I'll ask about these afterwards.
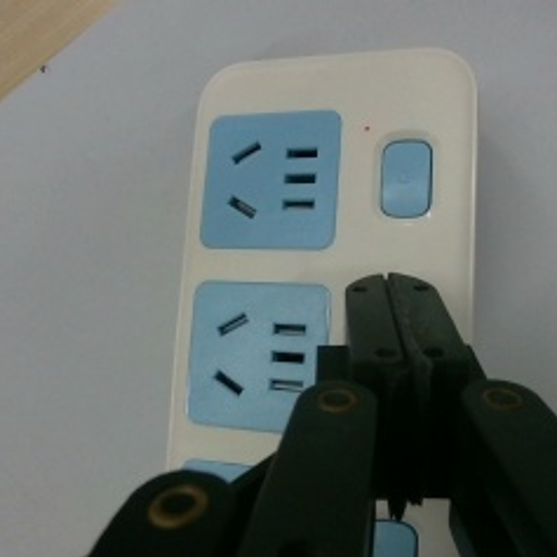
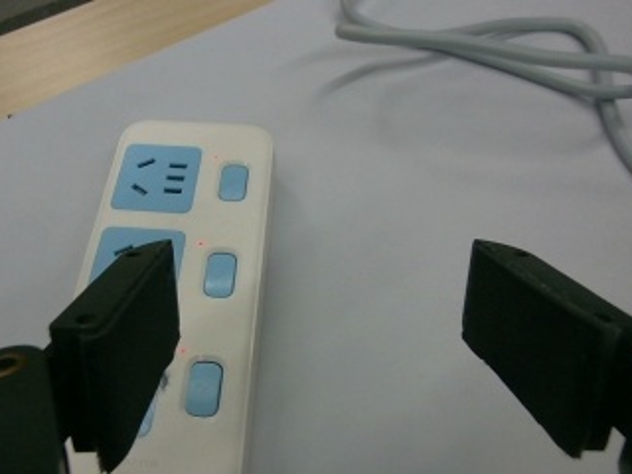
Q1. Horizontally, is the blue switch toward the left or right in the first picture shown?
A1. right

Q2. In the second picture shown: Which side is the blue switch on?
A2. left

